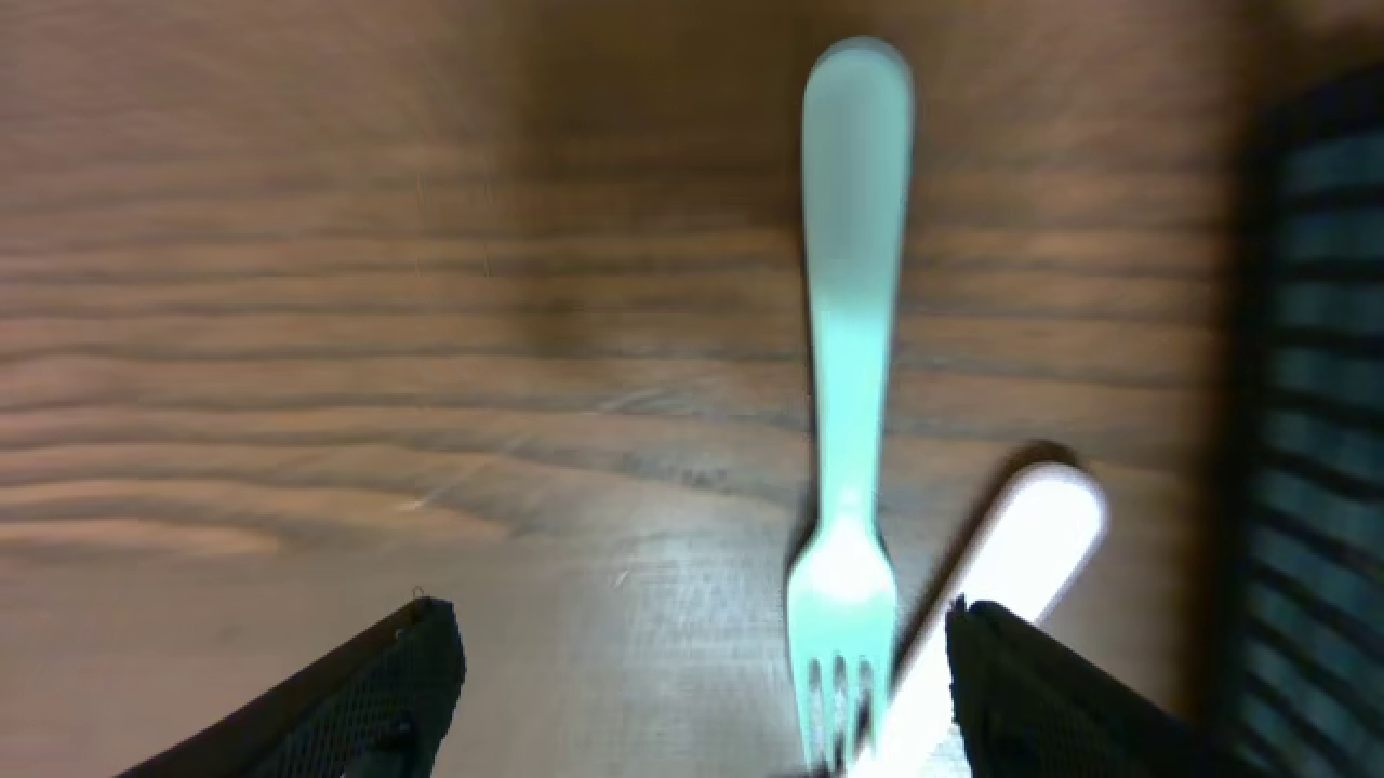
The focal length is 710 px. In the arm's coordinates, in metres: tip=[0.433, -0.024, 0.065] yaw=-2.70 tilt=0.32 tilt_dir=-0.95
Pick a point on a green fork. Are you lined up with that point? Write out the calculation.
Green fork: at (857, 100)
Where the gripper would land: (711, 487)
Error right in the image ≈ 0.029 m
Error up in the image ≈ 0.086 m
Image right, in the arm's axes = (cos(yaw), sin(yaw)) = (cos(-2.70), sin(-2.70)) = (-0.904, -0.427)
Image up, in the arm's axes = (-sin(yaw), cos(yaw)) = (0.427, -0.904)
Move = error right × image right + error up × image up = 0.029 × (-0.904, -0.427) + 0.086 × (0.427, -0.904) = (0.011, -0.090) m
Goal = tip + move = (0.433, -0.024) + (0.011, -0.090) = (0.444, -0.114) m
Length of the move = √(0.011² + (-0.090)²) = 0.091 m
Lined up (within 0.02 m)? 0.091 ≥ 0.02, so no
